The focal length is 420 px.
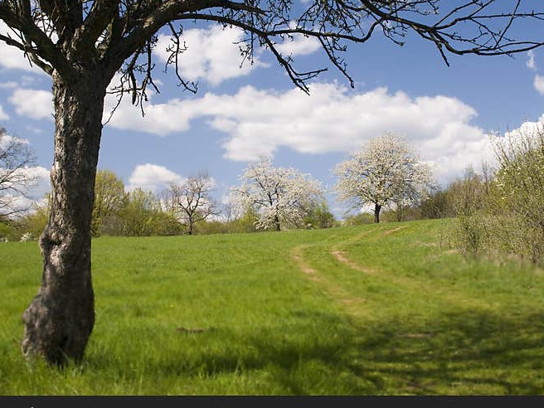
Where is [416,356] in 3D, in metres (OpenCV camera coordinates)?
(1.94, 2.04, 5.80)

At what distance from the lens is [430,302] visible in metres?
9.70

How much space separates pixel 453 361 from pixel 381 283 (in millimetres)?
6879

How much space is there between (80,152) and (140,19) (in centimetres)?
162

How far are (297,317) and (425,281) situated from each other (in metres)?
6.45

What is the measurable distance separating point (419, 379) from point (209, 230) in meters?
70.9

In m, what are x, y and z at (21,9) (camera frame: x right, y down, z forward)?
(-2.30, -1.79, 3.77)

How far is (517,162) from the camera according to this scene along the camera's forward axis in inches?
537

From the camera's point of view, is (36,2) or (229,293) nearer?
(36,2)

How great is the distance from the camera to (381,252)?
808 inches

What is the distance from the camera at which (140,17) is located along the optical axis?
4.90 meters

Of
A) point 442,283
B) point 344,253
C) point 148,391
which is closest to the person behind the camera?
point 148,391

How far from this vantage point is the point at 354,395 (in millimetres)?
4219

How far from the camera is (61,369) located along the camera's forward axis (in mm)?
4207

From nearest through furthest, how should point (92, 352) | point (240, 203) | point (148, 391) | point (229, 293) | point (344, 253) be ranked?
point (148, 391), point (92, 352), point (229, 293), point (344, 253), point (240, 203)

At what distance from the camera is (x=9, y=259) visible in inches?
831

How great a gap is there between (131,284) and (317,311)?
6.65 metres

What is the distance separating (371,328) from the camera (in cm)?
736

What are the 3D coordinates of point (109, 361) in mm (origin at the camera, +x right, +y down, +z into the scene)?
(-1741, 1682, 4608)

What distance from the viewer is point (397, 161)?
5270 centimetres

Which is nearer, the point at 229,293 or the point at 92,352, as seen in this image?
the point at 92,352

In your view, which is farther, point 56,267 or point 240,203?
point 240,203

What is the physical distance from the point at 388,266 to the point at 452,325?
8.33 m
